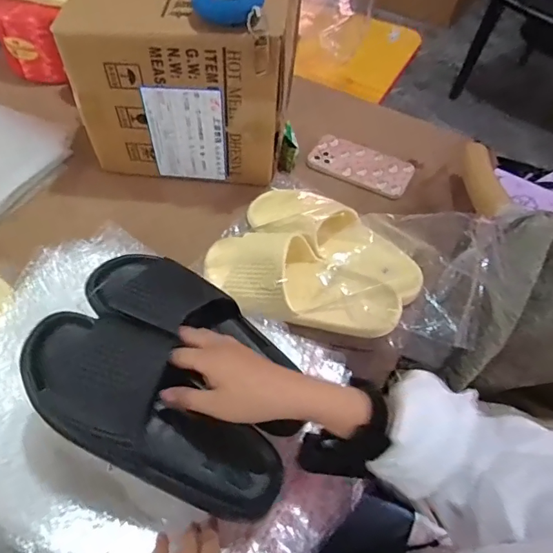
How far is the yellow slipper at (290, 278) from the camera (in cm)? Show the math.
Edges: (204, 259), (402, 302)
True span parallel to the image plane ~ 26.3 cm
Span in the image = sqrt((402 - 204)**2 + (302 - 259)**2) = 203 px
Focal length ~ 460 px
Distance = focal length * true span / span in the image = 460 * 26.3 / 203 = 59.6 cm
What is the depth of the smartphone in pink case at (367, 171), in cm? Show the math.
Edges: (311, 149), (408, 185)
True span parallel to the image plane ~ 16.8 cm
Span in the image = sqrt((408 - 311)**2 + (185 - 149)**2) = 103 px
Distance = focal length * true span / span in the image = 460 * 16.8 / 103 = 75.0 cm
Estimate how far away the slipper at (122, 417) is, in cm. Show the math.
Edges: (25, 339), (283, 475)
True span parallel to the image plane ~ 26.8 cm
Span in the image = sqrt((283 - 25)**2 + (475 - 339)**2) = 292 px
Distance = focal length * true span / span in the image = 460 * 26.8 / 292 = 42.2 cm
